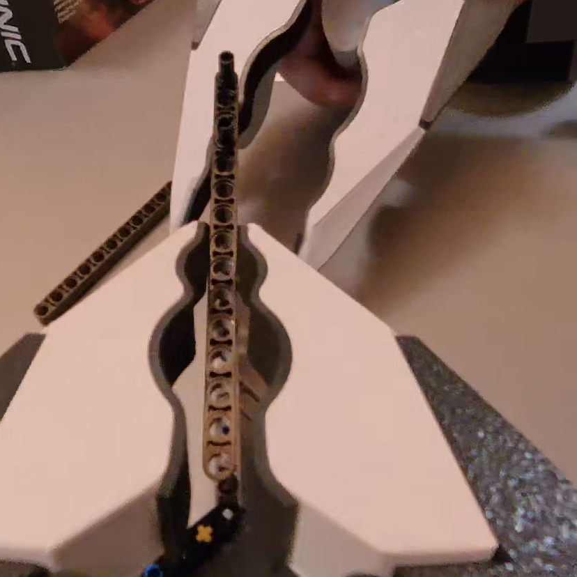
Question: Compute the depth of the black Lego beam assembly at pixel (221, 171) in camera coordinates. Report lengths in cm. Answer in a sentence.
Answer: Relative to the camera, the black Lego beam assembly at pixel (221, 171) sits at a depth of 15.7 centimeters.

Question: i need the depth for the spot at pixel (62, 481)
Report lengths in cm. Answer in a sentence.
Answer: The spot at pixel (62, 481) sits 6.8 centimeters from the camera.

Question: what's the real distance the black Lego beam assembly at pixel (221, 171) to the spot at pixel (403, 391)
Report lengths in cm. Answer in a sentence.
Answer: Between the black Lego beam assembly at pixel (221, 171) and the spot at pixel (403, 391), the distance is 9.2 centimeters.

